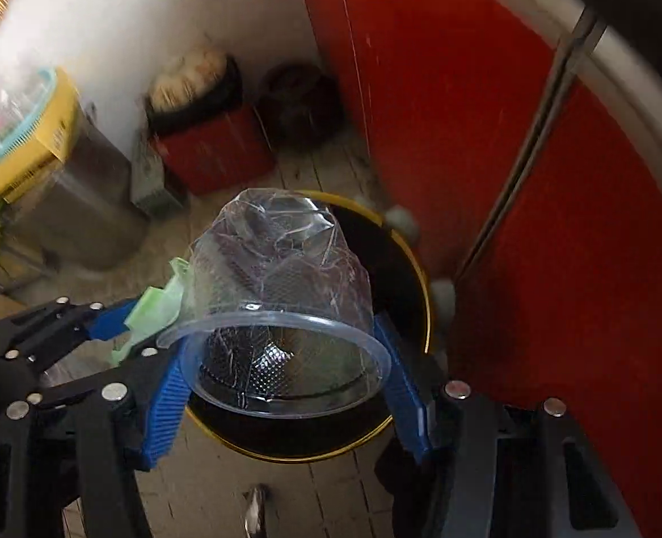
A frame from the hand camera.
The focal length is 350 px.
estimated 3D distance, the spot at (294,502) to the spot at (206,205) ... 828 mm
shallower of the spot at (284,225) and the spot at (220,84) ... the spot at (284,225)
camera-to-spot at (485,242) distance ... 317 mm
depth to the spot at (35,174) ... 579 mm
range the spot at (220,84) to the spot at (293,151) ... 312 mm
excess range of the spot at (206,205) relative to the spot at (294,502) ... 303 mm
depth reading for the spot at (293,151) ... 961 mm
